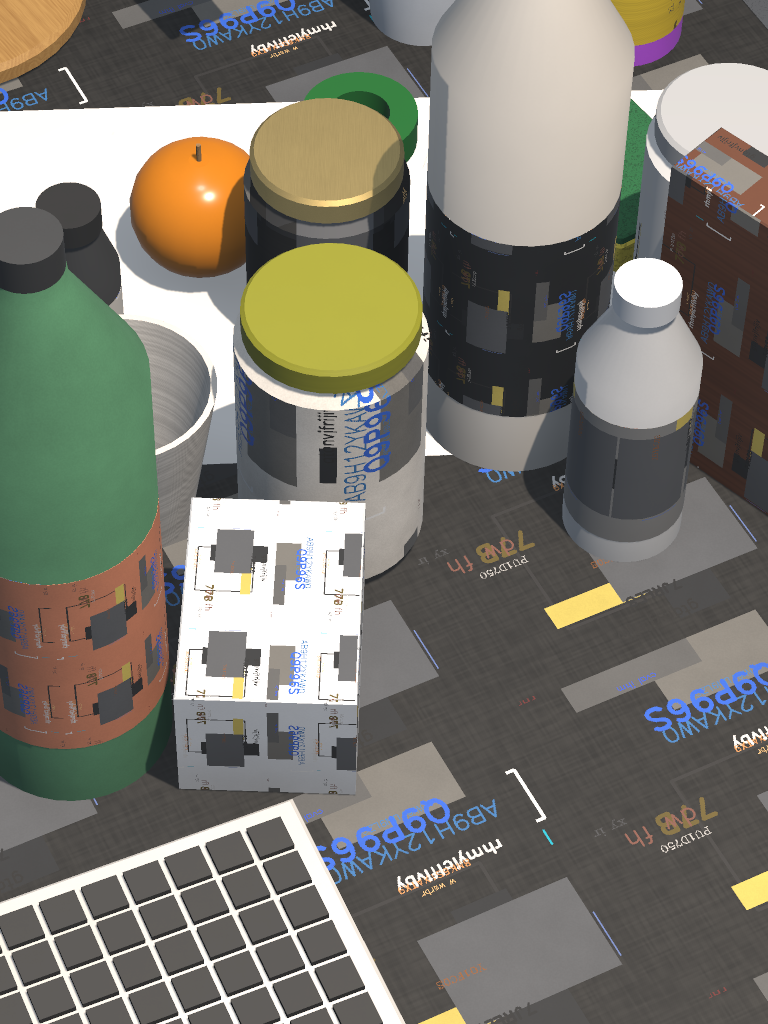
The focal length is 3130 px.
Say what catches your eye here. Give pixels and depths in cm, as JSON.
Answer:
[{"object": "bottle", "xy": [75, 531], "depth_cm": 124.0}, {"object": "box", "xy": [270, 646], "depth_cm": 135.2}]

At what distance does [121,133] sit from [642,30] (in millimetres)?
283

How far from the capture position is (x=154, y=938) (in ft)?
4.334

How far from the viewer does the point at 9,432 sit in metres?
1.199

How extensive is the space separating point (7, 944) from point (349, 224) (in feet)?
1.246

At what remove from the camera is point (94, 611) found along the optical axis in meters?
1.283

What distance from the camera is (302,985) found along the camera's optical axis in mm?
1306

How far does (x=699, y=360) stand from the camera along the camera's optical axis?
1.398 metres

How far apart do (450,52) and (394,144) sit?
14.8 centimetres

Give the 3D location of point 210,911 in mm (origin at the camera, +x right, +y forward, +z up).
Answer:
(-74, 1328, -169)

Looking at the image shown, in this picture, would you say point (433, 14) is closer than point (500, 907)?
No

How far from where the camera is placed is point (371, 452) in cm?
138.7

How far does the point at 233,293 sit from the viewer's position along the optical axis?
1.578 meters

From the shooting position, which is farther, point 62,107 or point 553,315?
point 62,107

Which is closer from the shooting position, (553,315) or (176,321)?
(553,315)

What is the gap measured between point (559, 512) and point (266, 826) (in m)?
0.234

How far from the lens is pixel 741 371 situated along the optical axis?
1438mm

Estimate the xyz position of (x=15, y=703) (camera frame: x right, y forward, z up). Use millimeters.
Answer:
(-157, 1333, -82)
